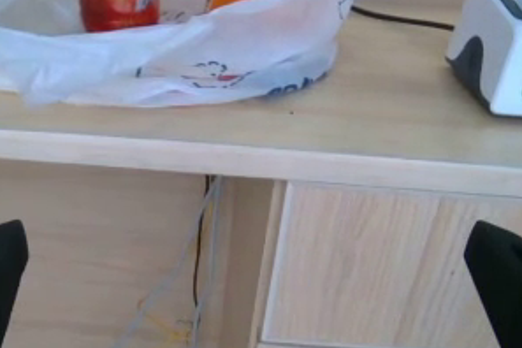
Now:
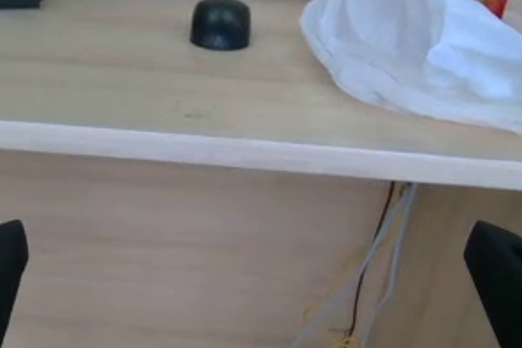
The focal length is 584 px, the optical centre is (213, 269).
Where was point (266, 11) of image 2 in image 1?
out of view
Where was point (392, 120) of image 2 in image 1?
out of view
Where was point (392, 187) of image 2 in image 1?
[207, 174]
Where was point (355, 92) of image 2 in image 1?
out of view
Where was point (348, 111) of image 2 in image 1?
out of view
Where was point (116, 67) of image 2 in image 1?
out of view
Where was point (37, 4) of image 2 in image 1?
out of view
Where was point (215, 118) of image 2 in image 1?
out of view
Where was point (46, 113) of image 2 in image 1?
out of view
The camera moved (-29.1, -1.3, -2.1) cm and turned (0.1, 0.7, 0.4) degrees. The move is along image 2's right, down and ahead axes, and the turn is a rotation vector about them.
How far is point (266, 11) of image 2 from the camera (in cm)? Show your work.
In image 1: out of view, so can't triangulate
Estimated depth ≈ 59.2 cm
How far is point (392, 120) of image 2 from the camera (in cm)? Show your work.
In image 1: out of view, so can't triangulate
Estimated depth ≈ 38.3 cm
